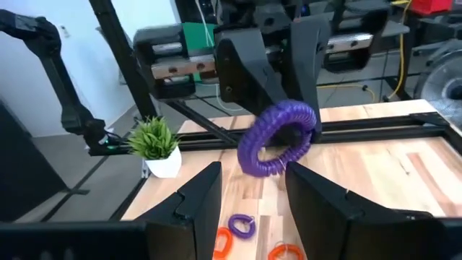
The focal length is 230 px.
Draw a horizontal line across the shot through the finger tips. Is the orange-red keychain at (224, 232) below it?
Yes.
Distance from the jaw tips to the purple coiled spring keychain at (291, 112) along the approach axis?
Approx. 1.0 centimeters.
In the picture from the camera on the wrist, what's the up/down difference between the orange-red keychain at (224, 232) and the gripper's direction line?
28.1 centimeters down.
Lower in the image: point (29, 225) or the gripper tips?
Point (29, 225).
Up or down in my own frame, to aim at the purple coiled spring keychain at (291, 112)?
Up.
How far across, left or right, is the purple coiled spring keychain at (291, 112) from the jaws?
1.6 centimeters to the right.
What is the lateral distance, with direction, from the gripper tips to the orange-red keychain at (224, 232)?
3.2 centimeters to the left.
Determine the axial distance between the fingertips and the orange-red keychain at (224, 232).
Approx. 25.1 centimeters.
